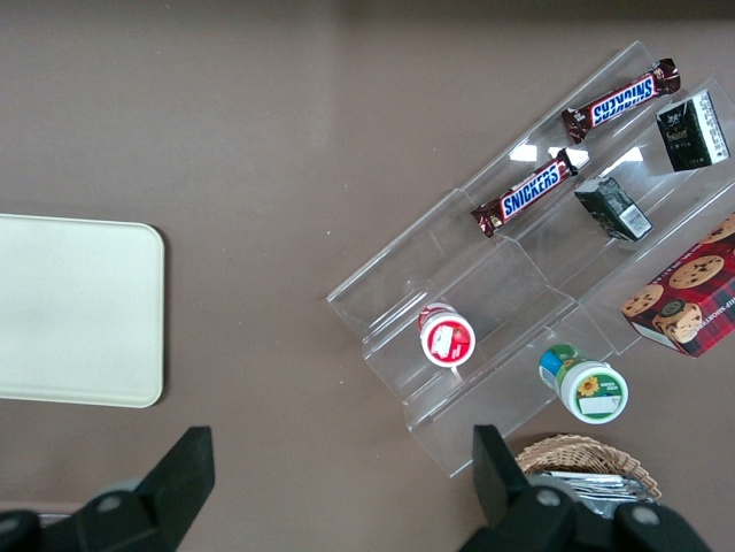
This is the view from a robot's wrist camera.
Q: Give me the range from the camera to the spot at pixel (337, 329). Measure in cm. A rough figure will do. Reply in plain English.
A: Seen from the camera, the spot at pixel (337, 329) lies at a depth of 61 cm.
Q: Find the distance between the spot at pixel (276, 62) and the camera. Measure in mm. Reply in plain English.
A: The estimated depth of the spot at pixel (276, 62) from the camera is 574 mm.
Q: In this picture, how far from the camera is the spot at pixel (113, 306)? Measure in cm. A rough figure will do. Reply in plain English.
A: The spot at pixel (113, 306) lies at roughly 62 cm from the camera.
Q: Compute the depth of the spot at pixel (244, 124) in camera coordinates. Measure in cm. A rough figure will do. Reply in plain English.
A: Looking through the camera, the spot at pixel (244, 124) is about 58 cm away.
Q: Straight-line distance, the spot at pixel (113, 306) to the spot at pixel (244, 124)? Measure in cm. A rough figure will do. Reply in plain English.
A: The Euclidean distance from the spot at pixel (113, 306) to the spot at pixel (244, 124) measures 30 cm.
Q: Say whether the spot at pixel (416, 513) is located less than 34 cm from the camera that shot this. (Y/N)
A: N
